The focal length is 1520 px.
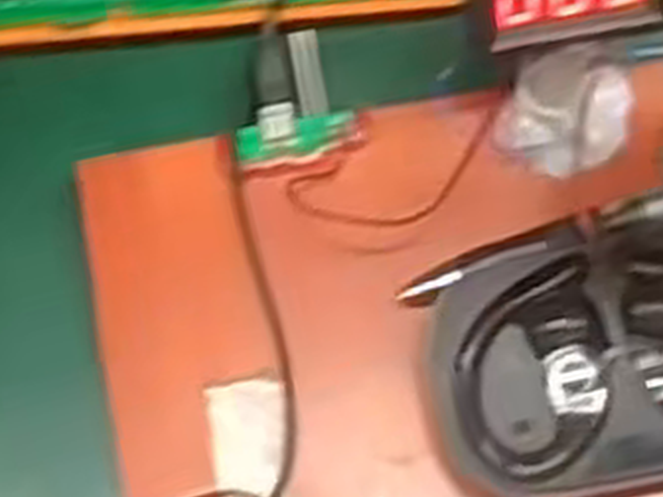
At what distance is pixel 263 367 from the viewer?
38.0 centimetres

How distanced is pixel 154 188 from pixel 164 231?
1.2 cm

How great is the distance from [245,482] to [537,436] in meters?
0.074

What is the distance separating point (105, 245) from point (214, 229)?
0.092 ft

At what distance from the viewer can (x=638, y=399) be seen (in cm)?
35.2

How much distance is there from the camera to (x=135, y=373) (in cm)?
38.5

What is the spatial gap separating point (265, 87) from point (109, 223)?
0.054 m

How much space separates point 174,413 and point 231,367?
1.8 cm

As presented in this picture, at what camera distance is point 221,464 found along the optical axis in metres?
0.376

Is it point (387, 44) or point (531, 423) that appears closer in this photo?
point (531, 423)

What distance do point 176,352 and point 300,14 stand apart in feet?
0.313

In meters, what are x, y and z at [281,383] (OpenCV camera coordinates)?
(-0.012, 0.033, 0.378)

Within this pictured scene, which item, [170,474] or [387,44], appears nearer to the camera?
[170,474]

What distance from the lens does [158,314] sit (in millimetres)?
387

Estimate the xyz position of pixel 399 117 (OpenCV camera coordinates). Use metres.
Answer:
(0.018, -0.034, 0.393)

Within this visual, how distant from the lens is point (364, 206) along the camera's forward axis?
0.394m

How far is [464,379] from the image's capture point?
35.4cm

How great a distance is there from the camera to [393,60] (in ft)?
1.370

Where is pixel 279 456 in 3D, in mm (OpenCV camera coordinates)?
(-13, 51, 374)

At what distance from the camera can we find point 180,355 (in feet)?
1.259

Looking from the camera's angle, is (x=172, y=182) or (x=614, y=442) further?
(x=172, y=182)
